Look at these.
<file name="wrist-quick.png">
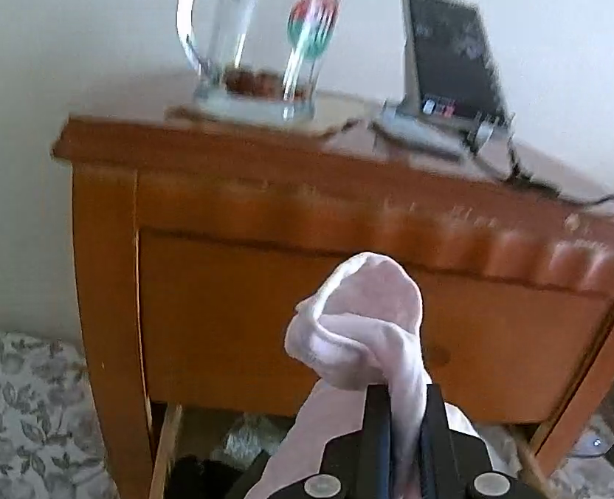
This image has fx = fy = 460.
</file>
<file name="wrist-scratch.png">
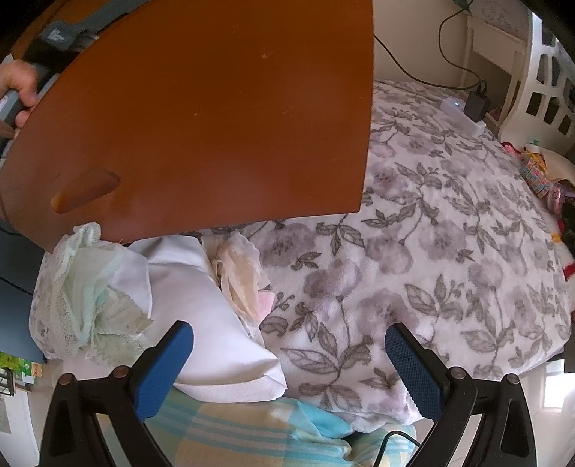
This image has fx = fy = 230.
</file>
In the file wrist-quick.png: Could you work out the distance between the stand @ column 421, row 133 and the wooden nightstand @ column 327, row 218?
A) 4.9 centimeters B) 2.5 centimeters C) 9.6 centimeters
C
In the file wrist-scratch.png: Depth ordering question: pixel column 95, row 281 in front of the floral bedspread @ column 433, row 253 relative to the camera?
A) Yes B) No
A
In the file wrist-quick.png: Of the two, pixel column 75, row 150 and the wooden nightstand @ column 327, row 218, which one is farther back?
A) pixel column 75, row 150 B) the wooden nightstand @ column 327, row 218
B
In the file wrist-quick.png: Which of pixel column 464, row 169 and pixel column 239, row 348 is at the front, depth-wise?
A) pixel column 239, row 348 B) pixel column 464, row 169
B
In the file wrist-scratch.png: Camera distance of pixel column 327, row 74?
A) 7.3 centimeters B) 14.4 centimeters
A
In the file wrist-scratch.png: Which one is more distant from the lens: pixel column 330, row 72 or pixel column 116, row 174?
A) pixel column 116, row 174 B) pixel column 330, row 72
A
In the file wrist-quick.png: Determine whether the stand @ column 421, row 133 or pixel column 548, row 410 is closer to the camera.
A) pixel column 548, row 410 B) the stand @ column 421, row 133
B
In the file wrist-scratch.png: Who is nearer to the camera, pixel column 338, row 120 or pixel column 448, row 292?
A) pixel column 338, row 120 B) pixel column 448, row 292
A
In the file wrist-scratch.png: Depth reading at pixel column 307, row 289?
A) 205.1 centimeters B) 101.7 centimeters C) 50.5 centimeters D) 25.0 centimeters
D
